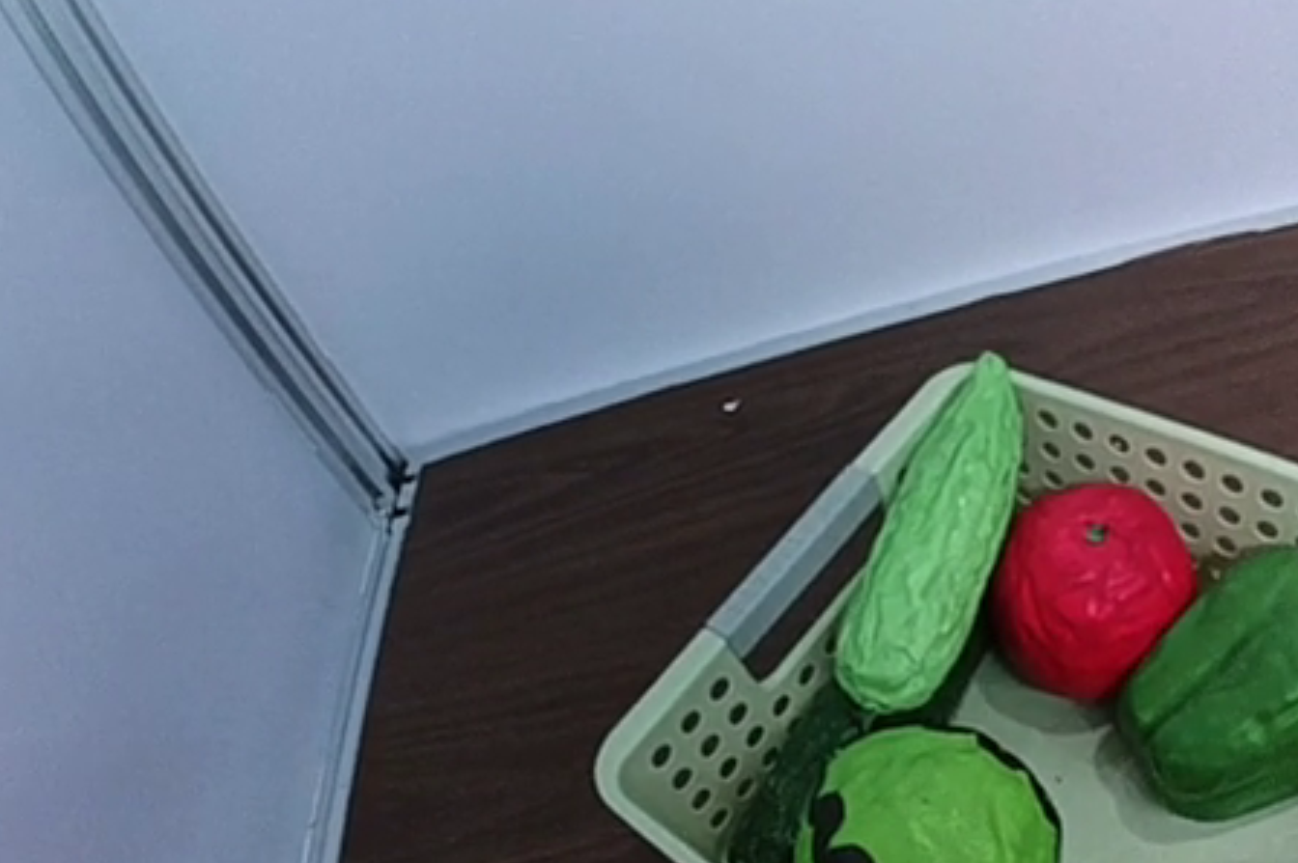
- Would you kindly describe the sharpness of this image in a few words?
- Slightly soft and grainy.
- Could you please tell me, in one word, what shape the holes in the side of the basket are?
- Round
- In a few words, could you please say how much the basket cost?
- Sorry, the photo can't show that.
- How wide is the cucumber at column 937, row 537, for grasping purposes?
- 4.1 cm
